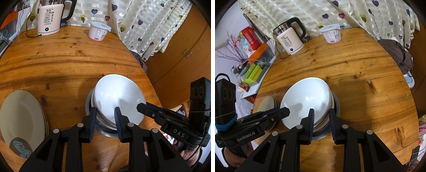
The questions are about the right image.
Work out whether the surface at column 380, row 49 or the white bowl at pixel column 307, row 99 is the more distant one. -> The surface at column 380, row 49.
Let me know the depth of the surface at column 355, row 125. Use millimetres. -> Approx. 155 millimetres.
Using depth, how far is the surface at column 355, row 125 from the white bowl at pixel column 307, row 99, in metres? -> Approx. 0.13 metres.
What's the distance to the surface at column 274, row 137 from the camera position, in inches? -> Approx. 2 inches.
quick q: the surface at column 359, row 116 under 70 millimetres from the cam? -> Nope.
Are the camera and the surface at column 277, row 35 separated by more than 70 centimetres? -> Nope.
